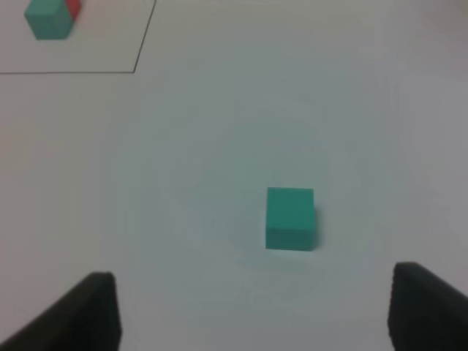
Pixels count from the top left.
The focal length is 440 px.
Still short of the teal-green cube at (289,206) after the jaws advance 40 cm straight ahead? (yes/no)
No
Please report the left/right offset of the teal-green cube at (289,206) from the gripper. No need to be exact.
5 cm to the right
